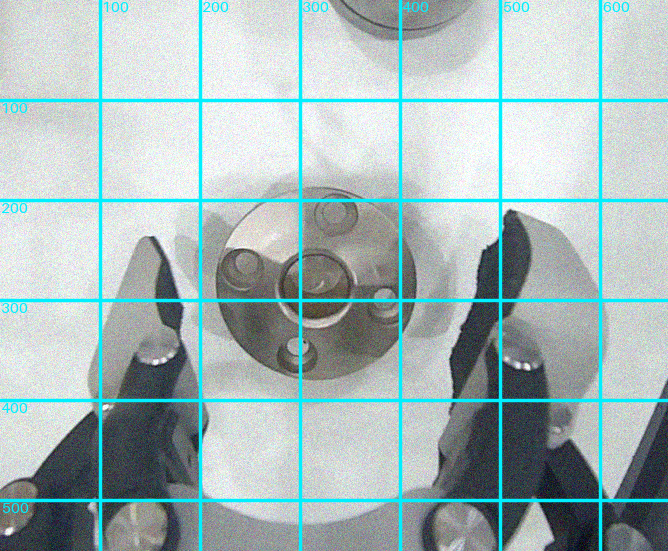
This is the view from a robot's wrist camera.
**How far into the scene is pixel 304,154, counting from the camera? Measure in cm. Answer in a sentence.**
Pixel 304,154 sits about 34.7 centimetres away.

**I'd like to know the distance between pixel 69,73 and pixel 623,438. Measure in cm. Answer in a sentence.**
My estimate is 58.0 centimetres.

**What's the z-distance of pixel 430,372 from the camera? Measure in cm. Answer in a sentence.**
The camera is 38.9 centimetres from pixel 430,372.

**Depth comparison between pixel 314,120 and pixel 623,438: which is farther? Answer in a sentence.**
I'd go with pixel 623,438.

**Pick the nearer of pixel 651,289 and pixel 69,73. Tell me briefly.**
Pixel 69,73.

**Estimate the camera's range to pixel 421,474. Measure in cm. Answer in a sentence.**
Pixel 421,474 sits about 40.8 centimetres away.

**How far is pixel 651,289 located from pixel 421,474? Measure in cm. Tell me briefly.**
roughly 26.3 centimetres

